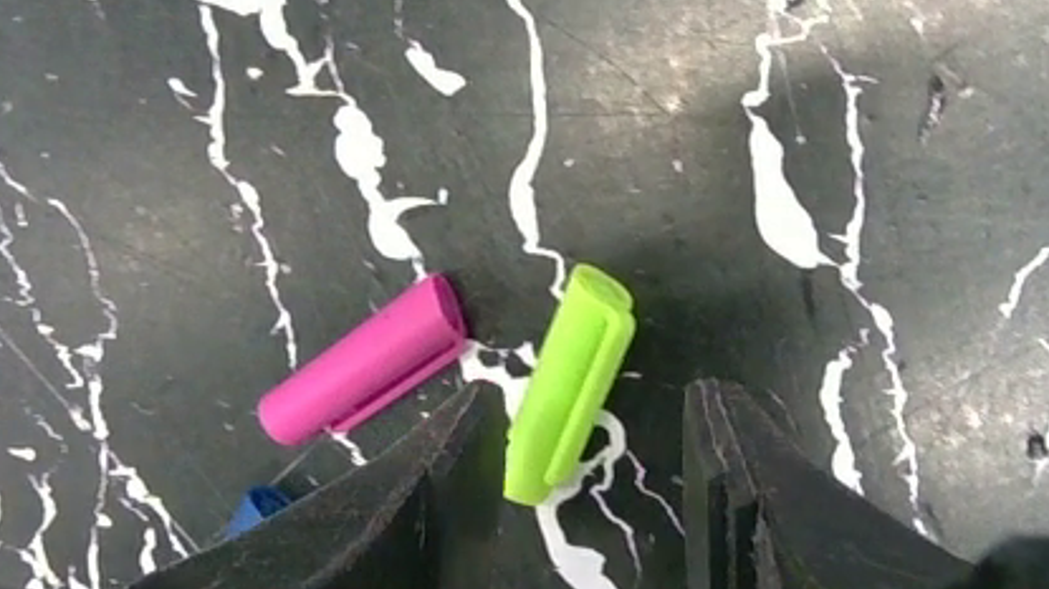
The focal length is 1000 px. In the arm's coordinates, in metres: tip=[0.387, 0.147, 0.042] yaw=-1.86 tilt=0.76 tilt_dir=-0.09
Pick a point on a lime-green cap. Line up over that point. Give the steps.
Lime-green cap: pixel (590, 329)
Going straight down, the gripper lands at: (613, 373)
Gap right in the picture ≈ -0.004 m
Gap up in the picture ≈ 0.007 m
Picture right, in the arm's axes = (cos(yaw), sin(yaw)) = (cos(-1.86), sin(-1.86)) = (-0.285, -0.958)
Picture up, in the arm's axes = (-sin(yaw), cos(yaw)) = (0.958, -0.285)
Move = gap right * picture right + gap up * picture up = -0.004 * (-0.285, -0.958) + 0.007 * (0.958, -0.285) = (0.008, 0.002) m
Target = tip + move = (0.387, 0.147) + (0.008, 0.002) = (0.395, 0.149) m
Distance to move = sqrt(0.008^2 + 0.002^2) = 0.008 m
Already lined up (within 0.02 m)? 0.008 < 0.02, so yes
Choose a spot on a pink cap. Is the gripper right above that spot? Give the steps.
Pink cap: pixel (410, 340)
Going straight down, the gripper lands at: (613, 373)
Gap right in the picture ≈ -0.035 m
Gap up in the picture ≈ 0.004 m
Picture right, in the arm's axes = (cos(yaw), sin(yaw)) = (cos(-1.86), sin(-1.86)) = (-0.285, -0.958)
Picture up, in the arm's axes = (-sin(yaw), cos(yaw)) = (0.958, -0.285)
Move = gap right * picture right + gap up * picture up = -0.035 * (-0.285, -0.958) + 0.004 * (0.958, -0.285) = (0.014, 0.032) m
Target = tip + move = (0.387, 0.147) + (0.014, 0.032) = (0.401, 0.179) m
Distance to move = sqrt(0.014^2 + 0.032^2) = 0.035 m
Lined up (within 0.02 m)? 0.035 >= 0.02, so no
